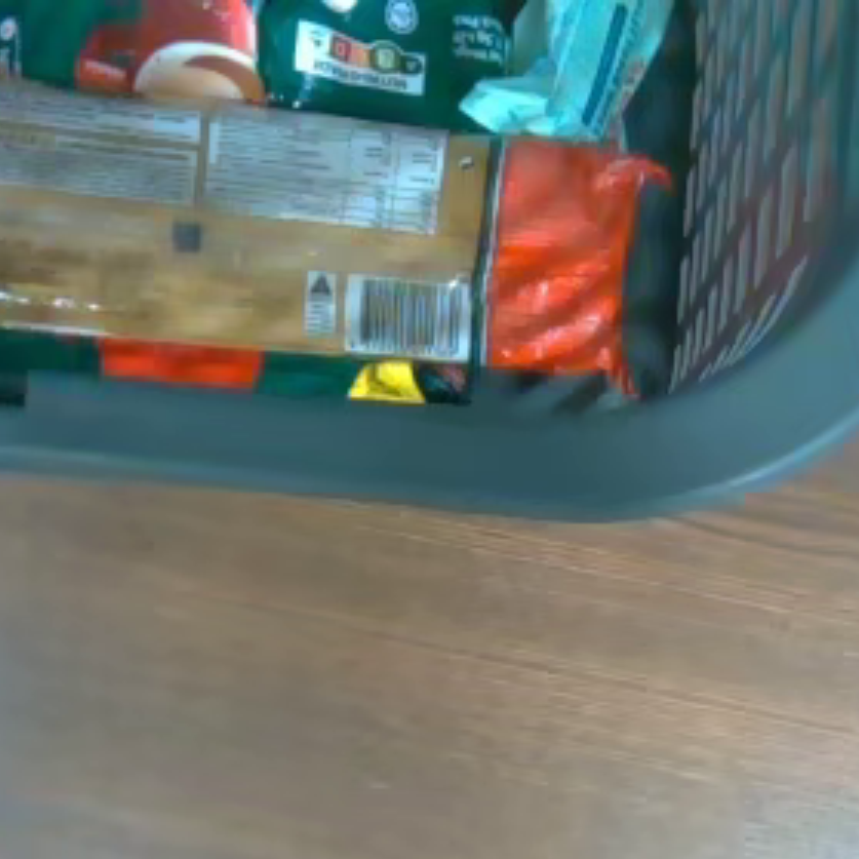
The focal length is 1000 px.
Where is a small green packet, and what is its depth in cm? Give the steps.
Position in the image: (374, 60)
Endpoints: (260, 66), (506, 66)
Size in the image = 506 - 260 = 246 px
Physical size: about 8.9 cm
Depth = focal length * physical size / size in the image = 1000 * 8.9 / 246 = 36.2 cm
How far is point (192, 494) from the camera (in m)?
0.448
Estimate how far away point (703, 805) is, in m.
0.422
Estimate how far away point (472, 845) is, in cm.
42.7
